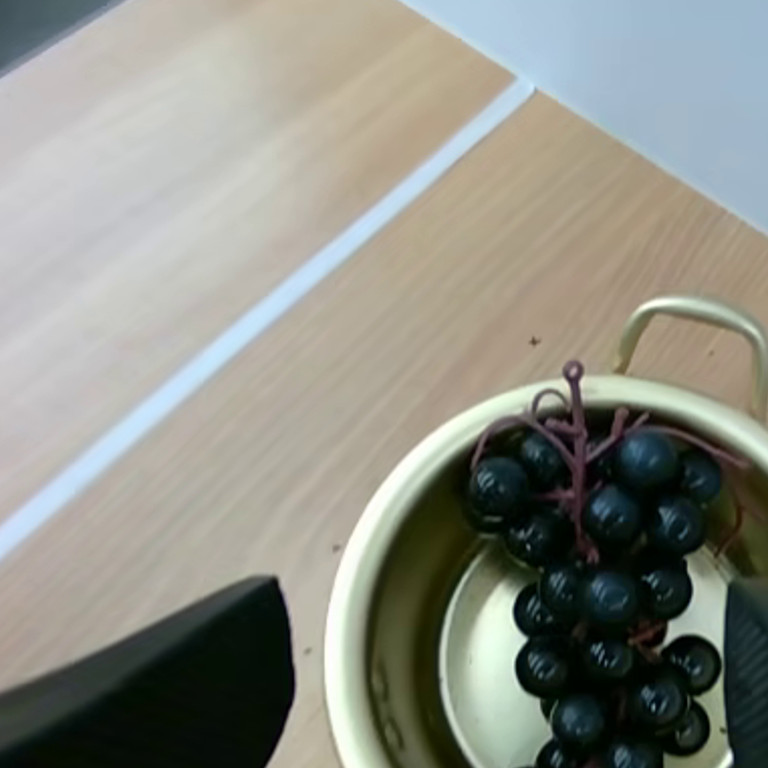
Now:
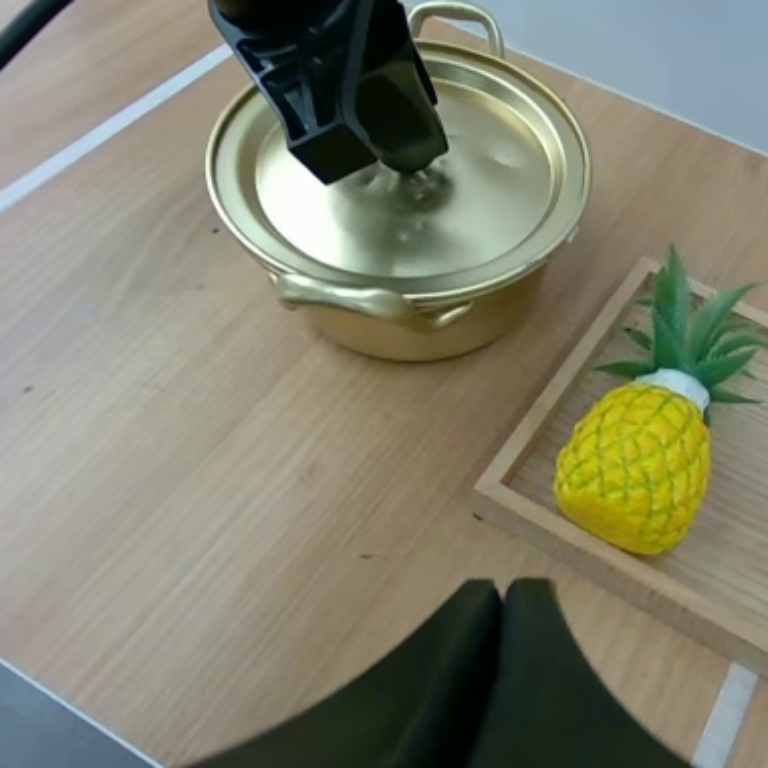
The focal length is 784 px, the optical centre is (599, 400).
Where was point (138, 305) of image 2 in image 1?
hidden
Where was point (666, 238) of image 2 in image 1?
out of view
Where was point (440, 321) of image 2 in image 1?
out of view
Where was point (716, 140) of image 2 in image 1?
out of view
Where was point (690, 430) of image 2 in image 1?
out of view
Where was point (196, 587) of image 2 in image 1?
out of view
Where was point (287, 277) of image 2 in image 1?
out of view
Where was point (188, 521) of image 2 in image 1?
out of view
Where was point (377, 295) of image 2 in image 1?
out of view
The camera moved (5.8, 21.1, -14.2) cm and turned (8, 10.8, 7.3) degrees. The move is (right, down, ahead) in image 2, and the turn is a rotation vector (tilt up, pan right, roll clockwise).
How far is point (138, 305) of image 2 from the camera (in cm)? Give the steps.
Same point in image 1: hidden, so can't triangulate
Depth by eye ≈ 38.6 cm
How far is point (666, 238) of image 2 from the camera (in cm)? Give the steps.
Same point in image 1: out of view, so can't triangulate
Depth by eye ≈ 45.2 cm
